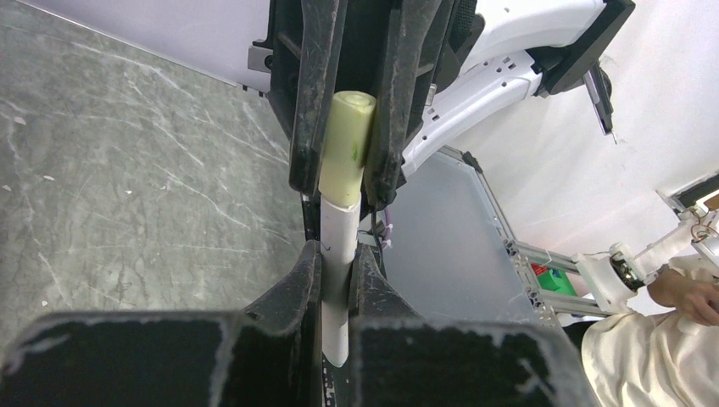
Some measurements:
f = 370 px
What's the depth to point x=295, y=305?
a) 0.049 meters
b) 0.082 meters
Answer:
b
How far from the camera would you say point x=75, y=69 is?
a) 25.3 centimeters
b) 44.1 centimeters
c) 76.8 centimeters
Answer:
b
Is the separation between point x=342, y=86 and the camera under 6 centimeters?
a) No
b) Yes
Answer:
a
